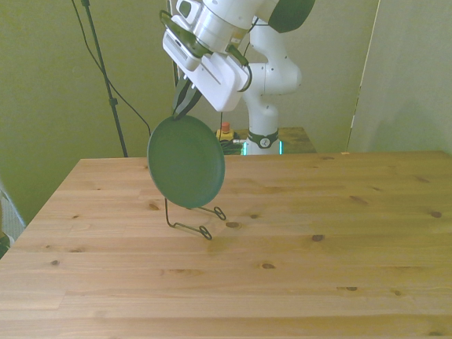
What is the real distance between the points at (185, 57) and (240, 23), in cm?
12.4
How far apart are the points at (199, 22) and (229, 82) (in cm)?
10.3
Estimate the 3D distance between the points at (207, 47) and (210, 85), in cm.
6.0
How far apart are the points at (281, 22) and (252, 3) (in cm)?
9.7
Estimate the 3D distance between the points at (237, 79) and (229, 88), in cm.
1.9
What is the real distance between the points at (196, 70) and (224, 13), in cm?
11.0
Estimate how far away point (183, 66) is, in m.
0.56
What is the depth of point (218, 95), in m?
0.52
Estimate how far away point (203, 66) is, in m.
0.53
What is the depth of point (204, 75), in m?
0.53
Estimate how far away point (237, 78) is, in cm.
49.5
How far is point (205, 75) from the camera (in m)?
0.53
